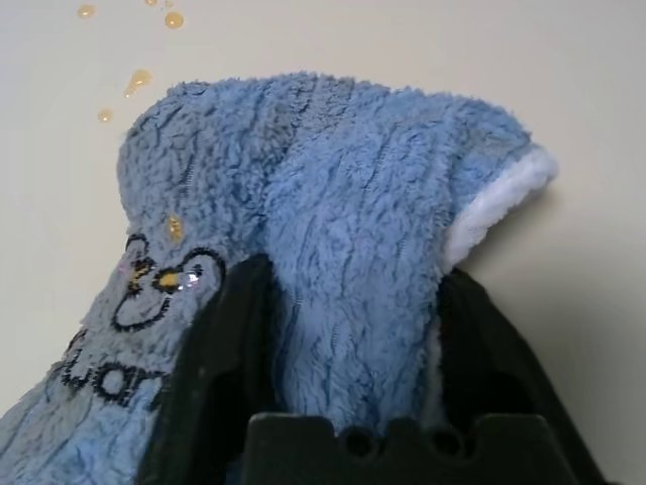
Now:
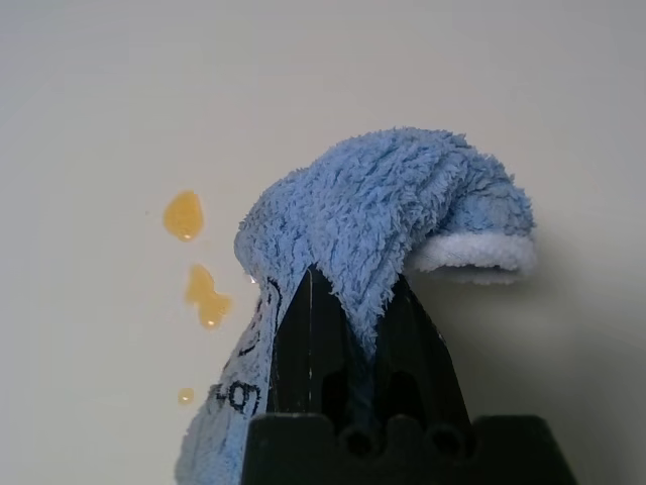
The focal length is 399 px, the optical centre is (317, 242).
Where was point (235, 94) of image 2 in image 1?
out of view
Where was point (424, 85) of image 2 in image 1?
out of view
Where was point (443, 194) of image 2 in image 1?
moved
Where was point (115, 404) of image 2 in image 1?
out of view
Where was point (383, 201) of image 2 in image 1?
moved
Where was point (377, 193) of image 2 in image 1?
moved
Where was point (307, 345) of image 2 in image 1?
on the gripper
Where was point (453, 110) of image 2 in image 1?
out of view
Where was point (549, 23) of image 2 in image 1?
out of view
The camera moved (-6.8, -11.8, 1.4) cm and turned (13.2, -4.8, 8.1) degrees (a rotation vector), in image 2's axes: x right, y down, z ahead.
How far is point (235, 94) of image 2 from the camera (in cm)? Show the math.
Same point in image 1: out of view, so can't triangulate
Estimated depth ≈ 29.4 cm
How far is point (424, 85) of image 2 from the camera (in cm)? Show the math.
Same point in image 1: out of view, so can't triangulate
Estimated depth ≈ 24.2 cm
